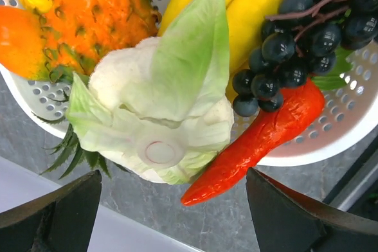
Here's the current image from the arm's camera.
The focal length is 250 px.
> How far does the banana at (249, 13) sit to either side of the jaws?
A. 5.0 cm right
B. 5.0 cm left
A
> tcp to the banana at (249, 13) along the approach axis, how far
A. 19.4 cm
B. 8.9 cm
B
